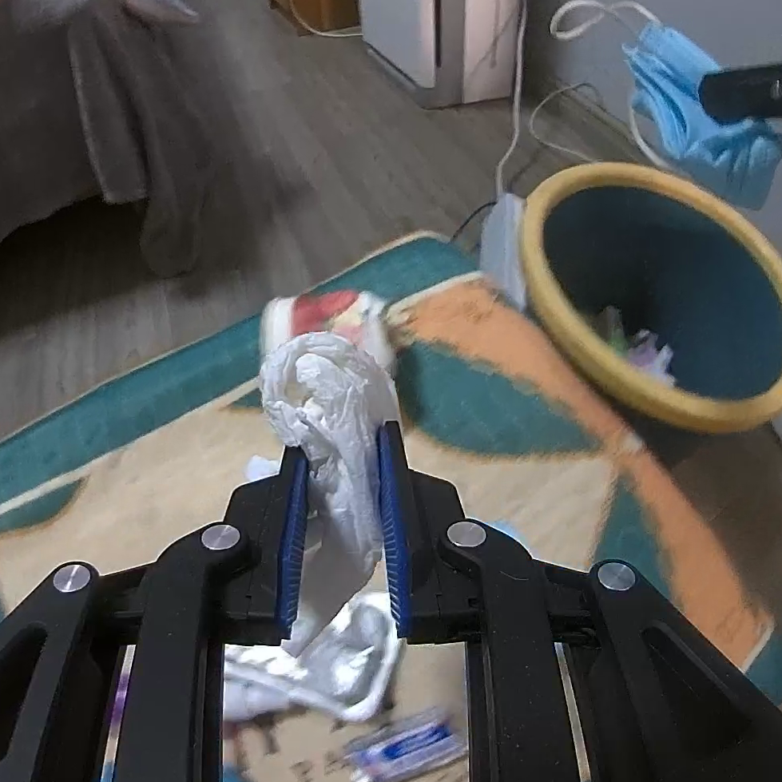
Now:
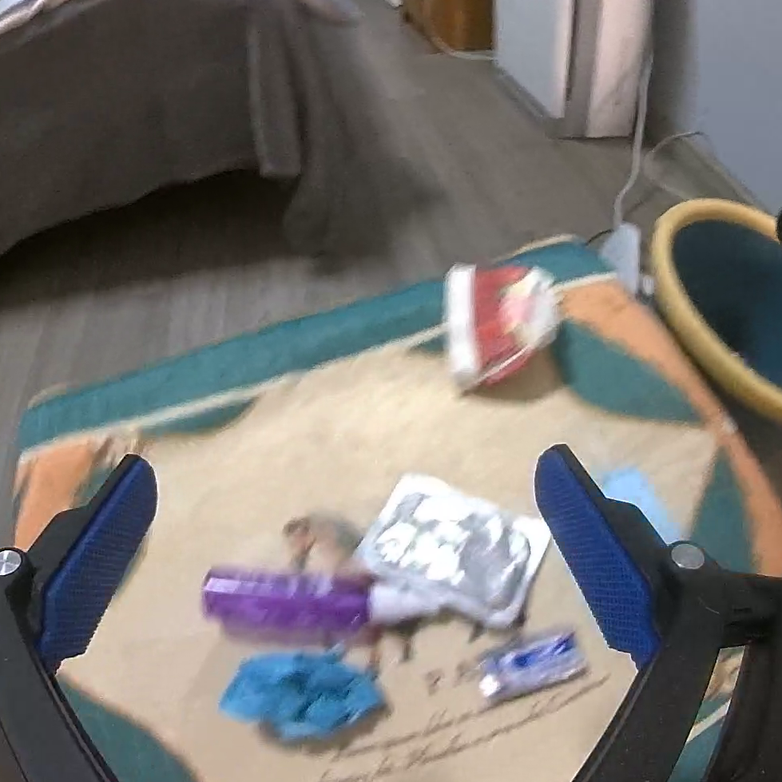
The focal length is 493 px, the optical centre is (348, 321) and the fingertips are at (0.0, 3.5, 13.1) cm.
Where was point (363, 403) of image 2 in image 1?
[189, 473]
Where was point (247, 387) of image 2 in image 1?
[76, 466]
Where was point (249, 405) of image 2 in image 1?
[79, 487]
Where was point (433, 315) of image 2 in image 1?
[252, 362]
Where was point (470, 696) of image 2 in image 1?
out of view
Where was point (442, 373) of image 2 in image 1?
[267, 429]
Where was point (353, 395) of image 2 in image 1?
[178, 465]
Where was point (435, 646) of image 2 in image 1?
[298, 738]
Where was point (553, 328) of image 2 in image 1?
[392, 360]
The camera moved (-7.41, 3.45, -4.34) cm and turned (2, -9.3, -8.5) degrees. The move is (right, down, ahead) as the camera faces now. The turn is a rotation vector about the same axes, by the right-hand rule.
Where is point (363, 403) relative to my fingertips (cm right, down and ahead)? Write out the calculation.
Same point in image 1: (189, 473)
Lens distortion: too large to triangulate
Estimated depth: about 32.8 cm
Right of the camera = (x - centre x) * depth / focal length = (363 - 348) * 32.8 / 493 = 1.0 cm
Down from the camera = (y - centre y) * depth / focal length = (403 - 321) * 32.8 / 493 = 5.5 cm
Offset = (right, down, depth) - fingertips = (1.0, 5.5, 32.8) - (0.0, 3.5, 13.1) = (1.0, 2.0, 19.7) cm
If I closed now, would that point be between the fingertips? no
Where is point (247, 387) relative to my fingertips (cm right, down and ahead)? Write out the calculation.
Same point in image 1: (76, 466)
Lens distortion: too large to triangulate
Estimated depth: about 33.8 cm
Right of the camera: about -7.1 cm
Down from the camera: about 4.6 cm
Offset = (right, down, depth) - fingertips = (-7.1, 4.6, 33.8) - (0.0, 3.5, 13.1) = (-7.1, 1.1, 20.7) cm
If I closed now, would that point be between the fingertips? no
